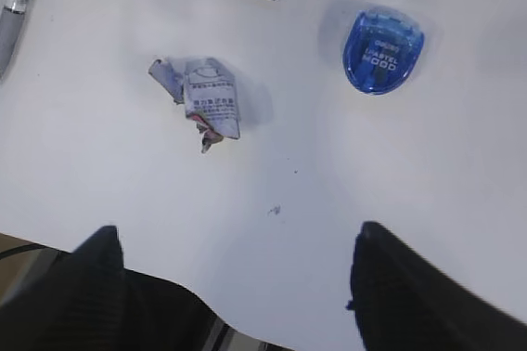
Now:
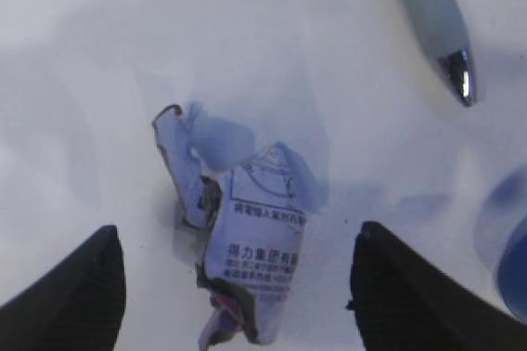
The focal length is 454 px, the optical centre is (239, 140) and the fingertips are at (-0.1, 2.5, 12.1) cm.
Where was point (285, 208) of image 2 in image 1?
[218, 81]
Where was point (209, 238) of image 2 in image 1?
[184, 101]
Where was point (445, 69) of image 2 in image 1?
out of view
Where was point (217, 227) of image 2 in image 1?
[185, 97]
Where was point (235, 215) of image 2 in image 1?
[193, 90]
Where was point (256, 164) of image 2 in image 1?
[199, 68]
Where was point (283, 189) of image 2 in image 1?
[215, 74]
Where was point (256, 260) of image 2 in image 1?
[209, 104]
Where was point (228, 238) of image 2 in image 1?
[192, 99]
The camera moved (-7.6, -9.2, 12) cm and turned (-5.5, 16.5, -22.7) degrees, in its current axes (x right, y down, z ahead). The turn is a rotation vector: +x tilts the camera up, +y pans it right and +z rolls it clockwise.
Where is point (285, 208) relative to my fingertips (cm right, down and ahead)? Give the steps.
Same point in image 1: (218, 81)
Lens distortion: small
With the camera's turn undone = (218, 81) rotated by (5.5, -16.5, 22.7) degrees = (119, 2)
Parallax in y = 2 - 208 = -206 px
Pixels from centre = 2 - 140 = -138 px
Depth = (focal length * move down - pixels from centre * move ahead) / parallax = (454 * (-9.2) - (-138) * 12) / (-206) = (-4176.8 - (-1656)) / (-206) = -2520.8 / (-206) = 12.2 cm
Right of the camera = (x - centre x) * depth / focal length = (285 - 239) * 12.2 / 454 = 1.2 cm
Down from the camera = (y - centre y) * depth / focal length = (208 - 140) * 12.2 / 454 = 1.8 cm
Offset = (right, down, depth) - fingertips = (1.2, 1.8, 12.2) - (-0.1, 2.5, 12.1) = (1.3, -0.7, 0.1) cm
Between the fingers? yes
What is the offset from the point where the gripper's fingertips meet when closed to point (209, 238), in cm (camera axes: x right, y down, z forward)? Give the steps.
Same point in image 1: (184, 101)
Lens distortion: small
With the camera's turn undone = (184, 101) rotated by (5.5, -16.5, 22.7) degrees = (75, 6)
Parallax in y = 6 - 238 = -232 px
Pixels from centre = 6 - 140 = -134 px
Depth = (focal length * move down - pixels from centre * move ahead) / parallax = (454 * (-9.2) - (-134) * 12) / (-232) = (-4176.8 - (-1608)) / (-232) = -2568.8 / (-232) = 11.1 cm
Right of the camera = (x - centre x) * depth / focal length = (209 - 239) * 11.1 / 454 = -0.7 cm
Down from the camera = (y - centre y) * depth / focal length = (238 - 140) * 11.1 / 454 = 2.4 cm
Offset = (right, down, depth) - fingertips = (-0.7, 2.4, 11.1) - (-0.1, 2.5, 12.1) = (-0.6, -0.1, -1.0) cm
Between the fingers? yes
